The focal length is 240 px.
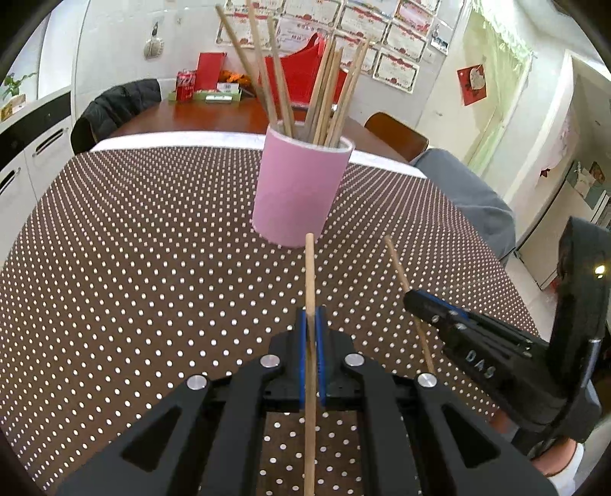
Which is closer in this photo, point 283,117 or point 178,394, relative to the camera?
point 178,394

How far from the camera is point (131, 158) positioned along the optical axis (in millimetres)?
288

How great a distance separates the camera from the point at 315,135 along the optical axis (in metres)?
0.221

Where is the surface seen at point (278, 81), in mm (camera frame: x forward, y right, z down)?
(188, -29, -175)

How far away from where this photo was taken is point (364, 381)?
67mm

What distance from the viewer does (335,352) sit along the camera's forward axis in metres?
0.085

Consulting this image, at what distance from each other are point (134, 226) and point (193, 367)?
167mm

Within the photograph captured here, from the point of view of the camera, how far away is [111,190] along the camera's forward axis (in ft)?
0.738

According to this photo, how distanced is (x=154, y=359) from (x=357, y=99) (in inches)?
54.60

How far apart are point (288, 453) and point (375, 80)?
57.34 inches

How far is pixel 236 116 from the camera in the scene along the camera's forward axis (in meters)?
0.549

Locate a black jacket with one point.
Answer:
[114, 102]

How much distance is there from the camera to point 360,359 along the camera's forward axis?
78 millimetres

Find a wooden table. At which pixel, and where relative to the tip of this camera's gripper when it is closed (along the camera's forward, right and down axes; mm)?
(199, 118), offset (355, -280, -389)

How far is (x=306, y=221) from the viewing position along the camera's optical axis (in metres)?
0.227

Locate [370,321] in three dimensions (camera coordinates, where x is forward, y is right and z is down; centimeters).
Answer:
(20.0, 5.6, 5.9)

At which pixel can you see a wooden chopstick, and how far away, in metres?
(310, 275), 0.144 metres

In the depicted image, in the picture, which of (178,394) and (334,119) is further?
(334,119)

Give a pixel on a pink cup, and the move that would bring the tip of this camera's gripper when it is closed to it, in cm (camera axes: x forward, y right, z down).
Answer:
(301, 190), offset (6.9, -0.5, -9.2)

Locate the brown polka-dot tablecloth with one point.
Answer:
[133, 267]

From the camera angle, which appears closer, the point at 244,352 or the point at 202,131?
the point at 244,352

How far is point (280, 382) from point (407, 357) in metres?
0.154
